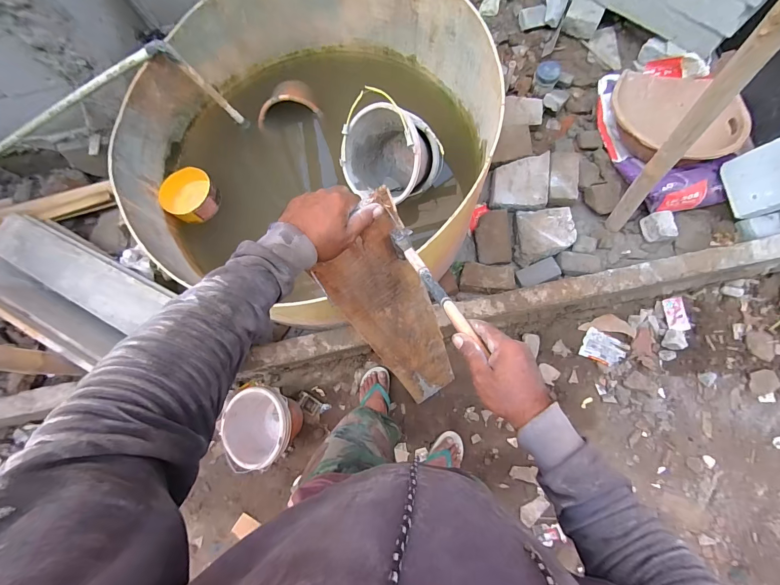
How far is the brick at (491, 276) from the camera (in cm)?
126.9
